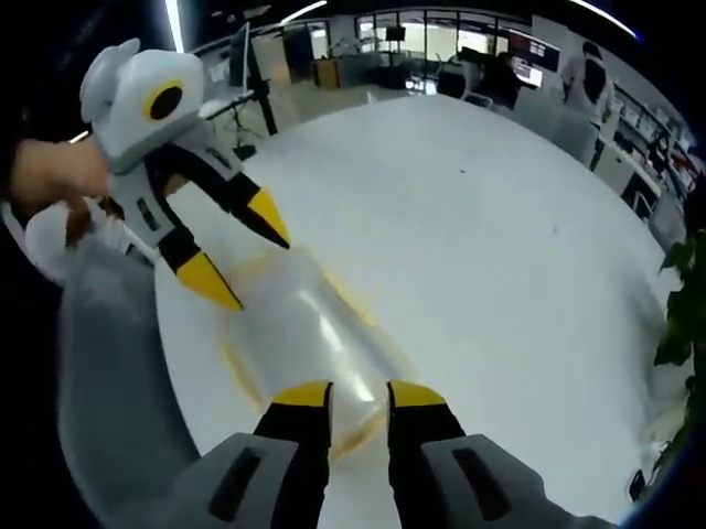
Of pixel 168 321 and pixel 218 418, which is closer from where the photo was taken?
pixel 218 418

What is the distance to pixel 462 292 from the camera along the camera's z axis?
10.14 inches

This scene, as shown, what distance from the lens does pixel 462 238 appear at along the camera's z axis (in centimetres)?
30.3

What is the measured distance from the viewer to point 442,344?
227 millimetres

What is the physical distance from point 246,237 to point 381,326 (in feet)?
0.81

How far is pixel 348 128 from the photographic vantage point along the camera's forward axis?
21.66 inches

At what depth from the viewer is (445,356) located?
22.0 cm

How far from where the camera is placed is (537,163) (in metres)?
0.44

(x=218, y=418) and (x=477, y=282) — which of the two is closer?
(x=218, y=418)

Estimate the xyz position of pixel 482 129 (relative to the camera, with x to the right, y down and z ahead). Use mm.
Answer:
(386, -441, 543)

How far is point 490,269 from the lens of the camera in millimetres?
272

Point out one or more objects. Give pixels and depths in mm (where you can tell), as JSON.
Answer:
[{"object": "white worktop", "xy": [485, 243], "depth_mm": 295}, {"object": "clear container", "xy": [303, 331]}]

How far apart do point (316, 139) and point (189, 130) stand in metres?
0.47

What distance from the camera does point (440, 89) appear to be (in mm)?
2649

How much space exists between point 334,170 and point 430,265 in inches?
10.57

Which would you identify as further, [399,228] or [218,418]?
[399,228]

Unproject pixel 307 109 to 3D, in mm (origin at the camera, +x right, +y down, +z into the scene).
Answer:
(-747, -2476, 2862)

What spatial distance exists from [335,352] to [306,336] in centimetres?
3.8
